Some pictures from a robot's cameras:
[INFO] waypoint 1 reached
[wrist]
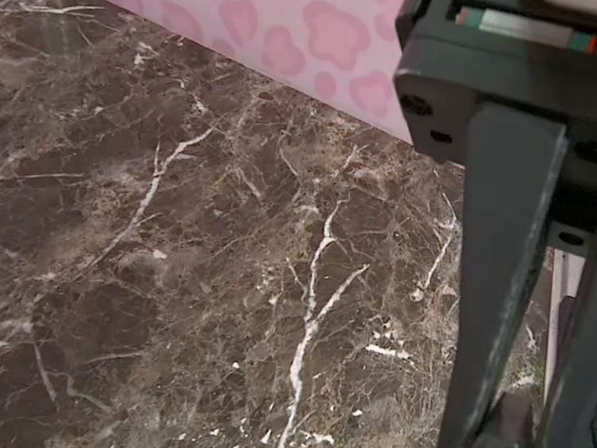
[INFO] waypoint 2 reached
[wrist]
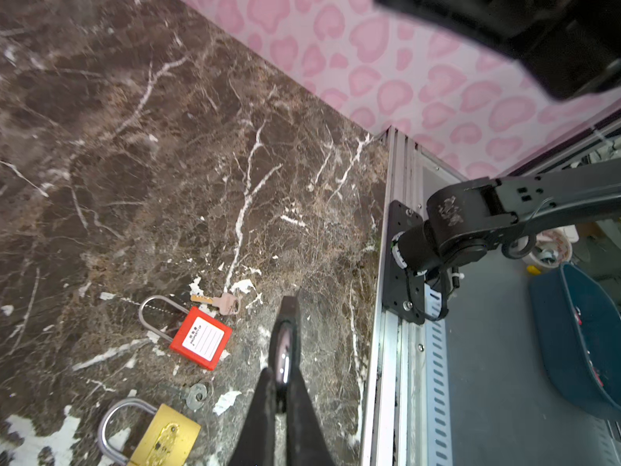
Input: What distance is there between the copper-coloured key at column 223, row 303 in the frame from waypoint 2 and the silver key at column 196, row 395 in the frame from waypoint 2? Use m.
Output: The distance separating the copper-coloured key at column 223, row 303 in the frame from waypoint 2 and the silver key at column 196, row 395 in the frame from waypoint 2 is roughly 0.082 m.
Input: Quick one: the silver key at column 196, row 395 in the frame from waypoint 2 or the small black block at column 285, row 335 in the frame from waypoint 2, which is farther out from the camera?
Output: Between the small black block at column 285, row 335 in the frame from waypoint 2 and the silver key at column 196, row 395 in the frame from waypoint 2, the object deeper in the scene is the silver key.
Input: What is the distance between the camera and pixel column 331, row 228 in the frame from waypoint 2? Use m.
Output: Pixel column 331, row 228 in the frame from waypoint 2 sits 0.402 m from the camera.
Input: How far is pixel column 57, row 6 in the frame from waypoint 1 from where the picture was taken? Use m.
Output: Along the camera's viewing axis, pixel column 57, row 6 in the frame from waypoint 1 is 0.722 m out.
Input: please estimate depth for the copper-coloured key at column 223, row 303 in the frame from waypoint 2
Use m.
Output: From the lens, the copper-coloured key at column 223, row 303 in the frame from waypoint 2 is about 0.272 m away.
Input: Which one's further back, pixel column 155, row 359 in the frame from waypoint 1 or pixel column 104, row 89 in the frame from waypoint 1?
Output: Between pixel column 104, row 89 in the frame from waypoint 1 and pixel column 155, row 359 in the frame from waypoint 1, the one that lies farther from the camera is pixel column 104, row 89 in the frame from waypoint 1.
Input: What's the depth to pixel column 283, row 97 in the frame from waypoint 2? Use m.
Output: The distance from the camera to pixel column 283, row 97 in the frame from waypoint 2 is 0.478 m.
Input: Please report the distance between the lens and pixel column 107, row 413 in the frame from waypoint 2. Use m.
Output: The distance from the camera to pixel column 107, row 413 in the frame from waypoint 2 comes out to 0.184 m.
